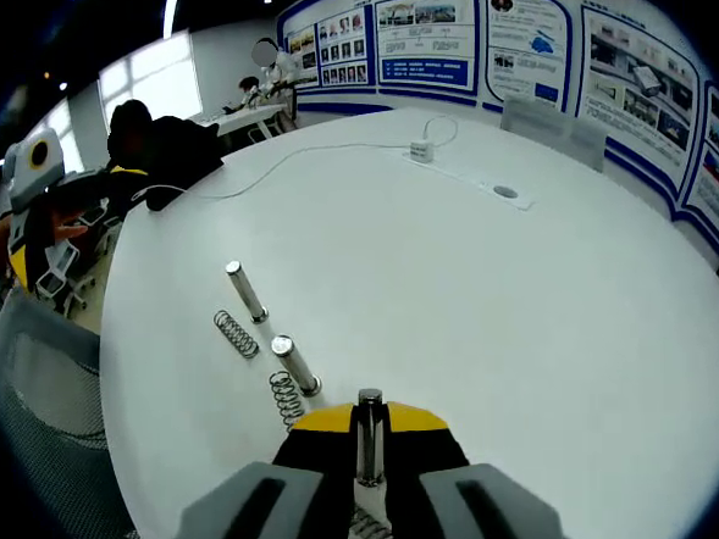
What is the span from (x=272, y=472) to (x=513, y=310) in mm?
211

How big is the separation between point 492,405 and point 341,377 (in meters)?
0.105

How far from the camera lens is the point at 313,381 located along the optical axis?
152 millimetres

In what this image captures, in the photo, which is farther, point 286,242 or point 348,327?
point 286,242

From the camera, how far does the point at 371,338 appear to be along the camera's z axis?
0.609ft

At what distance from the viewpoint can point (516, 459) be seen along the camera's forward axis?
10.5 centimetres

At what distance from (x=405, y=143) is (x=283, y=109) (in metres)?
2.312

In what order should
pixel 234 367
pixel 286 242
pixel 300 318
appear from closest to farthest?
pixel 234 367
pixel 300 318
pixel 286 242

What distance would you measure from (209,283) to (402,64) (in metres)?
2.766

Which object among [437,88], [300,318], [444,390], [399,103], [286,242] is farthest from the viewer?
[399,103]

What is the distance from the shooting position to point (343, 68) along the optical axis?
2.541m

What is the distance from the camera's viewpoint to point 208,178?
51.6cm

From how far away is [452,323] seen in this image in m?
0.188

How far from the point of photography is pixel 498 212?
0.993ft

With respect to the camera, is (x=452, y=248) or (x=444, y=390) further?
(x=452, y=248)

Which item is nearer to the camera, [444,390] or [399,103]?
[444,390]

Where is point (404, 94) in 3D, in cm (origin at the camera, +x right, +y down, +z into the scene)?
(43.9, -182.5, 219.2)

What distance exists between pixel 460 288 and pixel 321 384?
14.1 cm

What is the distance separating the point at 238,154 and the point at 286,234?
516mm

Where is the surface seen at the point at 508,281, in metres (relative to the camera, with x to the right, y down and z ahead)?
(0.141, 0.010, 0.215)

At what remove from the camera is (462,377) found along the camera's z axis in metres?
0.155

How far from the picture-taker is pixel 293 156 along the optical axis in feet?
1.702

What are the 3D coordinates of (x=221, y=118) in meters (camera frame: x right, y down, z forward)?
(-1.455, -1.593, 2.076)
